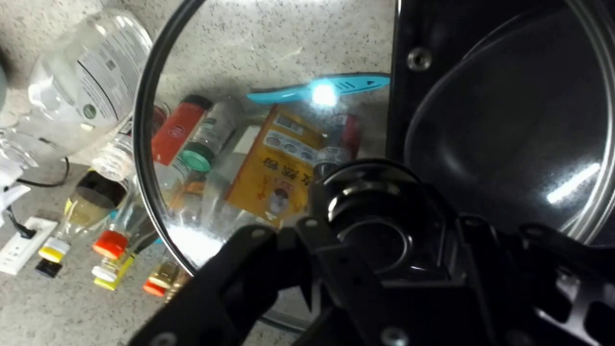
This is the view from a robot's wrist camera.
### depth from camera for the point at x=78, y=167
Roughly 31.3 inches from the viewpoint.

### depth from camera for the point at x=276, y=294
Roughly 4.7 inches from the viewpoint.

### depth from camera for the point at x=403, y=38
Roughly 12.0 inches from the viewpoint.

